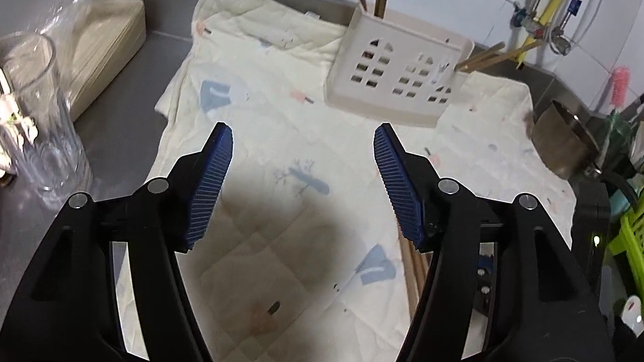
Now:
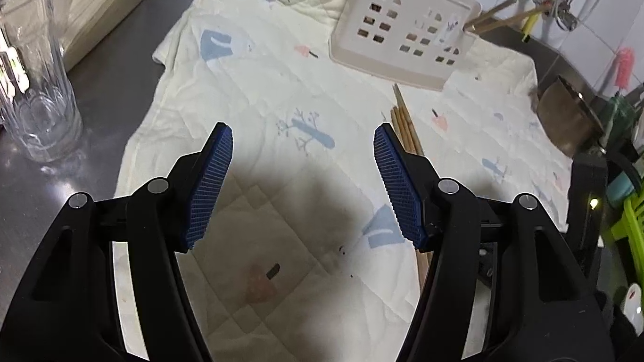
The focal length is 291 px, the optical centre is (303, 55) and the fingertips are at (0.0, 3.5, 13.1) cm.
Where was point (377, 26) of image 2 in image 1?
[370, 71]
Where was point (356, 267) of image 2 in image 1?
[349, 302]
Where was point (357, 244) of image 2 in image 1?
[350, 282]
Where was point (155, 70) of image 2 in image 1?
[158, 120]
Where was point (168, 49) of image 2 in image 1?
[169, 101]
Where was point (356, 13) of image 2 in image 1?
[350, 60]
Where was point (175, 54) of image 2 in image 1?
[176, 107]
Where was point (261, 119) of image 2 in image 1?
[260, 168]
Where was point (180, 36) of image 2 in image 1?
[181, 88]
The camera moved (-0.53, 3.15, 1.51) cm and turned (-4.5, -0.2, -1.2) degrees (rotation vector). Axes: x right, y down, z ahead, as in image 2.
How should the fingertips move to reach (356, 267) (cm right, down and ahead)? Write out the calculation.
Match in image 1: (349, 302)
Lens distortion: large, but it has little effect on this depth
Without the rotation = (349, 302) rotated by (4.5, 0.2, 1.2) degrees = (343, 266)
Shift in x = 343 - 356 = -13 px
Pixels from centre = 343 - 303 = 40 px
Depth = (focal length × move right - pixels from centre × move ahead) / shift = (291 × (-0.53) - 40 × 1.51) / (-13) = (-154.23 - 60.4) / (-13) = -214.63 / (-13) = 16.5 cm
Right of the camera ≈ 3.8 cm
Down from the camera ≈ 15.2 cm
Offset = (right, down, depth) - fingertips = (3.8, 15.2, 16.5) - (0.0, 3.5, 13.1) = (3.8, 11.7, 3.4) cm
If I closed now, would that point be between the fingertips? no
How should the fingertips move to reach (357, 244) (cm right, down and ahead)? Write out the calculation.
Match in image 1: (350, 282)
Lens distortion: too large to triangulate
Depth ≈ 19.3 cm
Right of the camera ≈ 4.3 cm
Down from the camera ≈ 15.1 cm
Offset = (right, down, depth) - fingertips = (4.3, 15.1, 19.3) - (0.0, 3.5, 13.1) = (4.3, 11.6, 6.2) cm
If I closed now, would that point be between the fingertips? no
